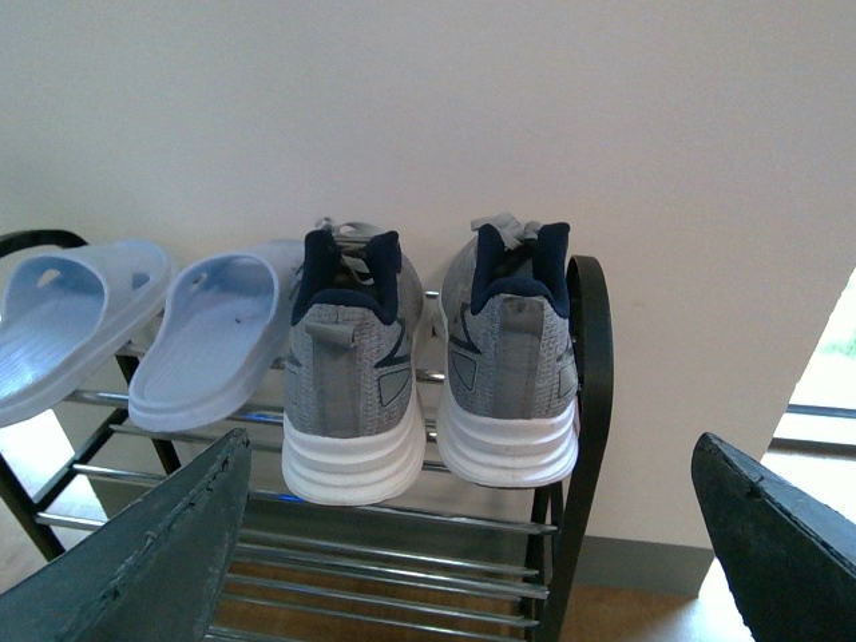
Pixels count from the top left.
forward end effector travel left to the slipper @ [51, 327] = 28 cm
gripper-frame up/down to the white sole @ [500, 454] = down: 13 cm
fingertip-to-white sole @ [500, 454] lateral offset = right: 3 cm
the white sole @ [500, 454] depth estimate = 28 cm
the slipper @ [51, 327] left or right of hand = left
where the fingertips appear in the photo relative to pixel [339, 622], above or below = above
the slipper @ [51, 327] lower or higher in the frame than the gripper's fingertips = higher
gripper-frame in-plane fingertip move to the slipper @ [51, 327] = left: 30 cm / down: 14 cm
